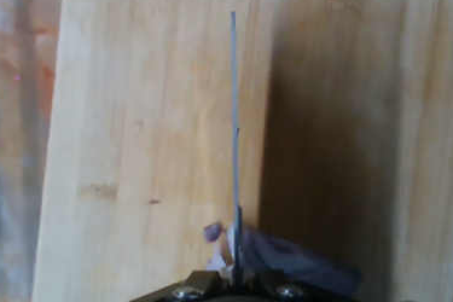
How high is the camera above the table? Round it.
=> 31 centimetres
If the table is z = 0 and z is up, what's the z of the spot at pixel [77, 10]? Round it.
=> 2 centimetres
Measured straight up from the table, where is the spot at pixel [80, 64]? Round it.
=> 2 centimetres
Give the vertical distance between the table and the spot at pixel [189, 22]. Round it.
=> 2 centimetres
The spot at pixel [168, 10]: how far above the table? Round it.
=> 2 centimetres
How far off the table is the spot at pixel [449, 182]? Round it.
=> 2 centimetres
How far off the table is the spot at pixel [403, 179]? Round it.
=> 2 centimetres
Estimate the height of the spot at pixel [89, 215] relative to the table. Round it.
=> 2 centimetres
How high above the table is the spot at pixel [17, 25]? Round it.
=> 0 centimetres
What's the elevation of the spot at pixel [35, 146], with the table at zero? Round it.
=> 0 centimetres
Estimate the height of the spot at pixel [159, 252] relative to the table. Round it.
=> 2 centimetres
